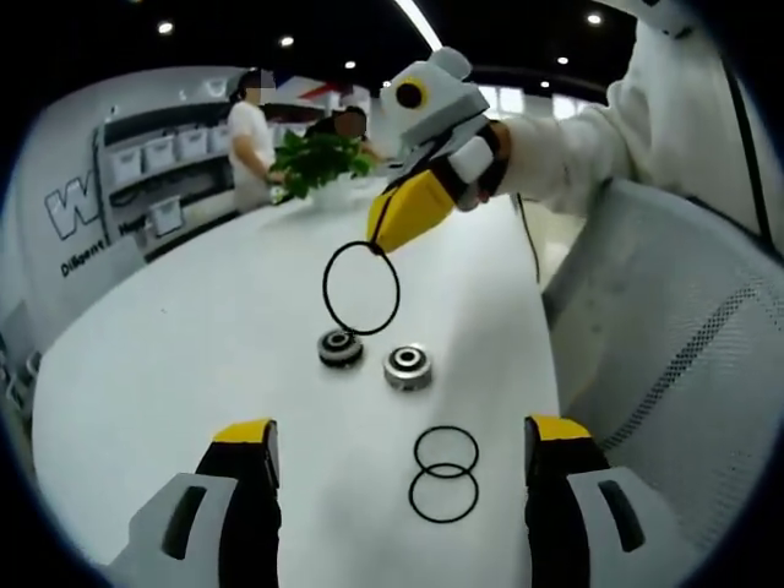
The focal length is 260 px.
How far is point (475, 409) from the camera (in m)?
0.184
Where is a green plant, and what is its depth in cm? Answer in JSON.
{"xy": [311, 162], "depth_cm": 69.2}
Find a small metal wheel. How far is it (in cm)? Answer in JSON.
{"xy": [338, 346], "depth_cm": 22.7}
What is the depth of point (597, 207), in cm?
24.1
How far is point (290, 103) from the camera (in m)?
2.106
